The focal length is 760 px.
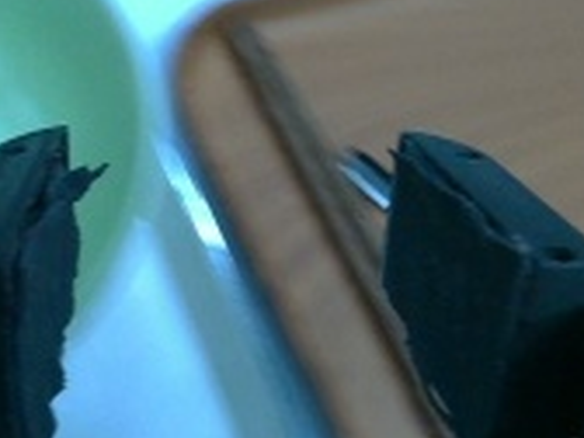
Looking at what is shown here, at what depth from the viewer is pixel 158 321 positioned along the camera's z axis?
18.3 centimetres

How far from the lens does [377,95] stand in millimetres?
233

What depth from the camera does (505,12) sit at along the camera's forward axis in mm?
267

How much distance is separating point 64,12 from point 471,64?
0.144m

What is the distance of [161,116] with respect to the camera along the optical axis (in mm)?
208

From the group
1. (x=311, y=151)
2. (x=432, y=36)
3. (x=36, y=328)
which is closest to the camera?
(x=36, y=328)

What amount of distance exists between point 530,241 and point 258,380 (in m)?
0.113

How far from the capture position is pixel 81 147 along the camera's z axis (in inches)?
6.32

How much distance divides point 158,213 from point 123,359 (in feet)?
0.129

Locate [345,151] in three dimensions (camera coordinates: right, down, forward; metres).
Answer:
(0.014, -0.020, 0.219)

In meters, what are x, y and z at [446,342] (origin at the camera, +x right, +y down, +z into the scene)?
(0.017, 0.014, 0.093)

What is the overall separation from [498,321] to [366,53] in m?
0.169

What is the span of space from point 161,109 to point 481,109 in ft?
0.327

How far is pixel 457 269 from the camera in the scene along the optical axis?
90mm

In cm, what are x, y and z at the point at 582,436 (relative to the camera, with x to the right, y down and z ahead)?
(2.9, 2.2, 8.4)

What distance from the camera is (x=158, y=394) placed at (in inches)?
6.93

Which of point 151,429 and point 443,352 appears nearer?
point 443,352

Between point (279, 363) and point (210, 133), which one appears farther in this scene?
point (210, 133)

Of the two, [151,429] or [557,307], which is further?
[151,429]

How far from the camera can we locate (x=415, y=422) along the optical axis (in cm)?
19.0

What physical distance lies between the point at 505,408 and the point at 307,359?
108 millimetres

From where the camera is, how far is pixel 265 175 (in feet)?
0.686

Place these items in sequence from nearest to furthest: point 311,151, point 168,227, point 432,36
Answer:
1. point 168,227
2. point 311,151
3. point 432,36
